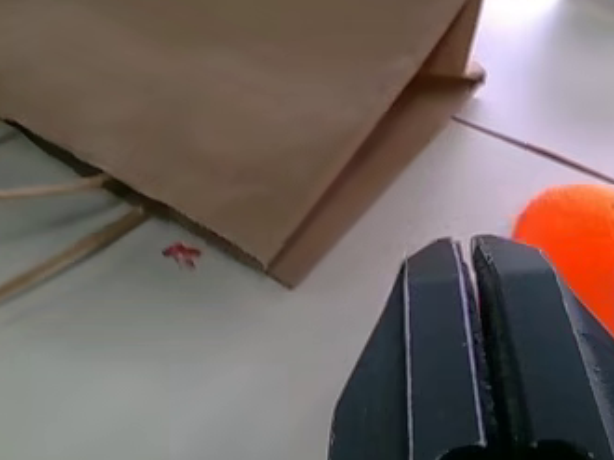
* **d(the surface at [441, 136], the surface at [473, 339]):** 10 inches
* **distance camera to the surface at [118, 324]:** 9 inches
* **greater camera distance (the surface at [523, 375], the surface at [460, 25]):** the surface at [460, 25]
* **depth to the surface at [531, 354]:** 3 inches
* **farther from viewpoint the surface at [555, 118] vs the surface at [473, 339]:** the surface at [555, 118]
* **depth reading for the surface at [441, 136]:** 13 inches
